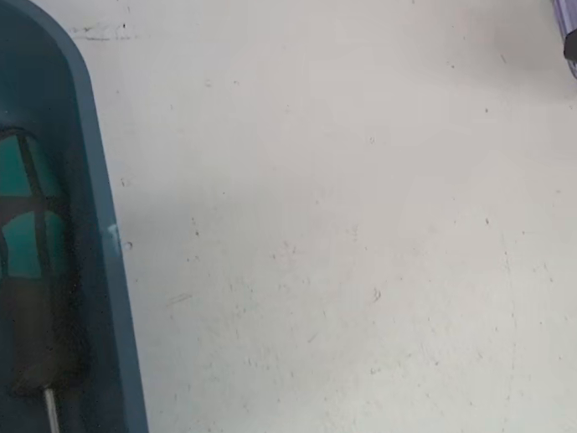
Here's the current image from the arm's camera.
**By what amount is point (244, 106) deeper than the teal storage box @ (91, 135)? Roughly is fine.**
10 cm

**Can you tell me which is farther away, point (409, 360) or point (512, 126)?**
Point (512, 126)

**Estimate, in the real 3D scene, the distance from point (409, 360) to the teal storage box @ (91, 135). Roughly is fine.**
19 cm

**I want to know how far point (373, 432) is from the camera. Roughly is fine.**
29 cm

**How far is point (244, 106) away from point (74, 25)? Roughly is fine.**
10 cm

